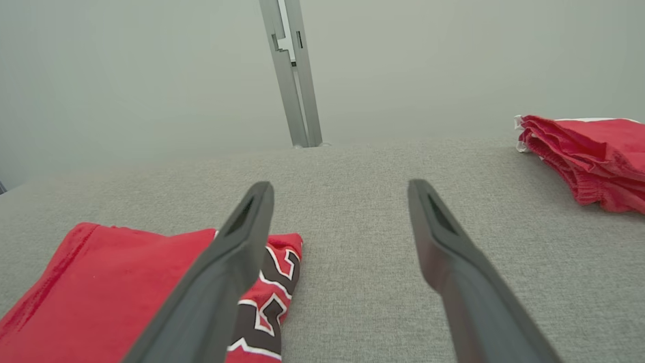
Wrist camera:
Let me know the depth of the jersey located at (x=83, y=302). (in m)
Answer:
The scene depth at the jersey located at (x=83, y=302) is 0.240 m.
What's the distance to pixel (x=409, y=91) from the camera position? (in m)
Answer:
The photo places pixel (x=409, y=91) at a depth of 0.732 m.
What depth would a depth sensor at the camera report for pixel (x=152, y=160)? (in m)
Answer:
The camera sees pixel (x=152, y=160) at a depth of 0.921 m.
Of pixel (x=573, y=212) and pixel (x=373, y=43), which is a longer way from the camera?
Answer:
In this photo, of pixel (x=573, y=212) and pixel (x=373, y=43), the more distant one is pixel (x=373, y=43).
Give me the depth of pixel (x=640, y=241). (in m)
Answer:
In camera coordinates, pixel (x=640, y=241) has a depth of 0.253 m.
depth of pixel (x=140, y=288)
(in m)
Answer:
Pixel (x=140, y=288) sits 0.239 m from the camera.
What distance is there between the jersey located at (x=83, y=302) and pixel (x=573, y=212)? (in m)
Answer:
The Euclidean distance from the jersey located at (x=83, y=302) to pixel (x=573, y=212) measures 0.397 m.
